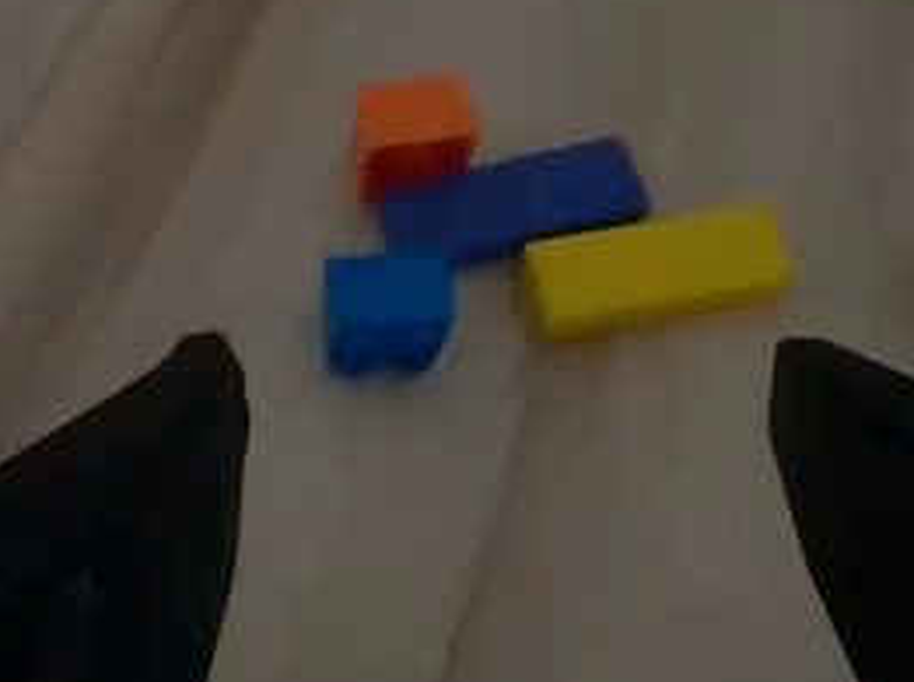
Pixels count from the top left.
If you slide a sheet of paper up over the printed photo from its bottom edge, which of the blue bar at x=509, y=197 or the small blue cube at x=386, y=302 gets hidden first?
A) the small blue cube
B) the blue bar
A
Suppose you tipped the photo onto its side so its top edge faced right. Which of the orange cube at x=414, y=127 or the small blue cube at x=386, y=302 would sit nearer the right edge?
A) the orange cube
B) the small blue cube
A
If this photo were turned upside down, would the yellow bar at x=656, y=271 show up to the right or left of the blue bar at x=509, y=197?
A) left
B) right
A
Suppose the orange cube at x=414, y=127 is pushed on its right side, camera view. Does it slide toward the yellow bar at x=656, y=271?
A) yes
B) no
B
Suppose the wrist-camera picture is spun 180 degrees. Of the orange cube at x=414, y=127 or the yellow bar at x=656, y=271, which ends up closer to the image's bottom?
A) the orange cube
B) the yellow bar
A
